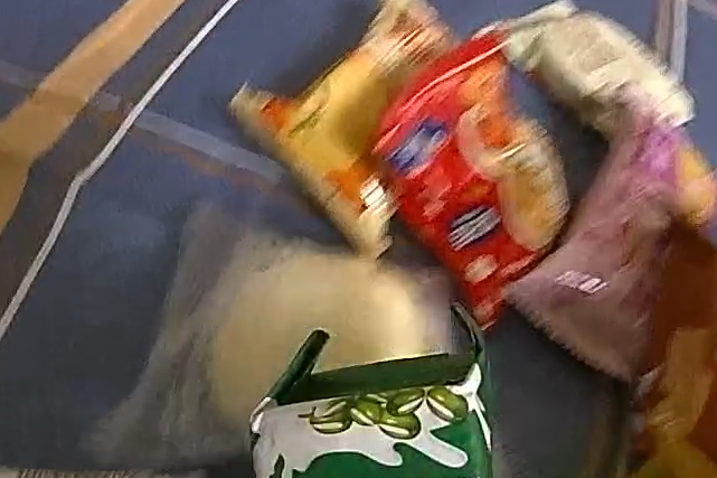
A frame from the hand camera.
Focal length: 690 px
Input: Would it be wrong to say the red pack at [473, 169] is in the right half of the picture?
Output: no
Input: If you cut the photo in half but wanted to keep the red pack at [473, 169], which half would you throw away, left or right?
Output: left
